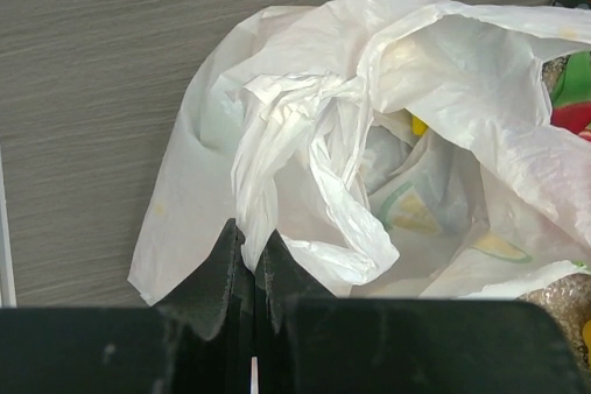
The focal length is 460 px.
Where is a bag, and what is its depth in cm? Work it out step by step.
Location: (477, 205)
Endpoints: (167, 149), (588, 142)
Size in pixels = √((588 - 167)² + (149 - 142)²) = 421 px
Real size ≈ 30.0 cm
Depth = focal length × real size / size in pixels = 460 × 30.0 / 421 = 32.8 cm
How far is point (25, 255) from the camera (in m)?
0.41
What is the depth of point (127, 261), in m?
0.40
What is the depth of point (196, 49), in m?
0.43
